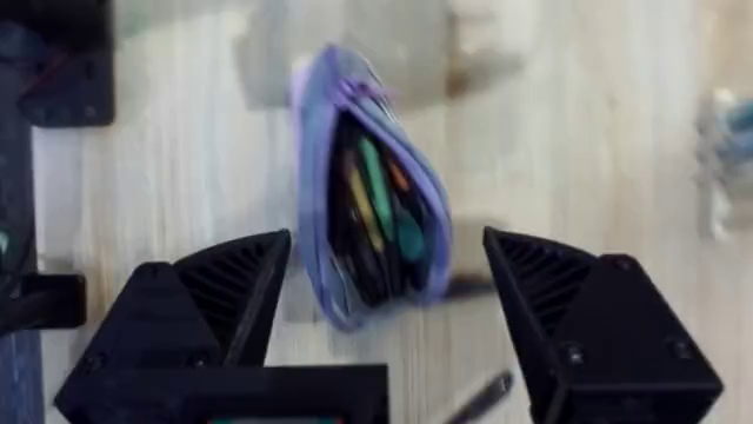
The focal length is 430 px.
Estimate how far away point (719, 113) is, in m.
0.367
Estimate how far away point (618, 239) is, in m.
0.383
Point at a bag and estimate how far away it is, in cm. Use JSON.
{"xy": [341, 106], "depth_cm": 28.9}
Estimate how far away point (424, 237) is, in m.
0.317
